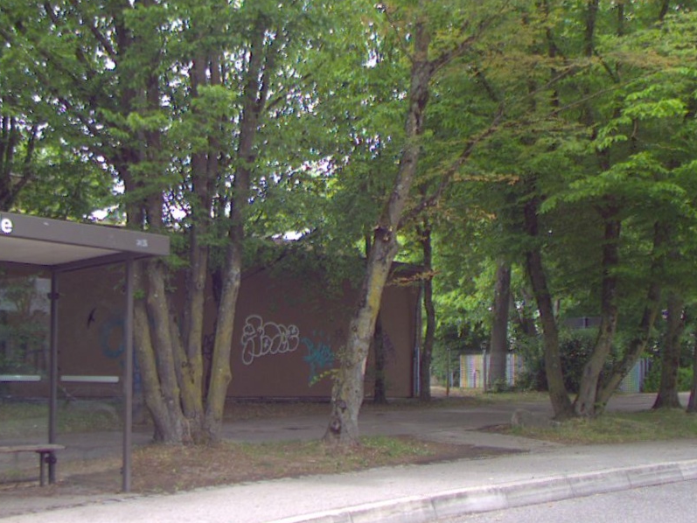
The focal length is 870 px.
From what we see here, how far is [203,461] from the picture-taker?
937 centimetres

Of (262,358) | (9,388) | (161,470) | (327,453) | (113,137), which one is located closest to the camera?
(161,470)

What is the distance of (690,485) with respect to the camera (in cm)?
934

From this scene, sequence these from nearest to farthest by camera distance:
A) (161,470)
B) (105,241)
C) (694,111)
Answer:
(105,241)
(161,470)
(694,111)

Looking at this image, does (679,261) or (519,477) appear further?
(679,261)

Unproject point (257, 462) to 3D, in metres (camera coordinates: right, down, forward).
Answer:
(-1.01, 2.15, 9.58)

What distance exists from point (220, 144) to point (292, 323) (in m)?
12.0

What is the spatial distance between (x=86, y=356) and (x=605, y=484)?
12.4m

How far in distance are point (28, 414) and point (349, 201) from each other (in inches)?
307

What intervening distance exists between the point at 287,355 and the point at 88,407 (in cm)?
792

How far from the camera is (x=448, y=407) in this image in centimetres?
2003

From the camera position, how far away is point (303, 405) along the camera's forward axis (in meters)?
19.1

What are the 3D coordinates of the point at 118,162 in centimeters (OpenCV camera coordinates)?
(-273, -116, 1016)

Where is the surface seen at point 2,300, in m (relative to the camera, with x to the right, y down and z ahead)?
(-5.94, 0.61, 14.20)

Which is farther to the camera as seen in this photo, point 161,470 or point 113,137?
point 113,137

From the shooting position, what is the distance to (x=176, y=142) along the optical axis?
33.4 feet

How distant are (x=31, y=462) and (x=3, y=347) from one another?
635 centimetres

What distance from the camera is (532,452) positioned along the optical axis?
458 inches

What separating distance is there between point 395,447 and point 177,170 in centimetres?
439

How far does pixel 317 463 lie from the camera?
32.1ft

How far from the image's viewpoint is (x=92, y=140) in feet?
29.9

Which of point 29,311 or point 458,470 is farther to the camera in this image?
point 29,311

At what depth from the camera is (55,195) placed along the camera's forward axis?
48.6 ft
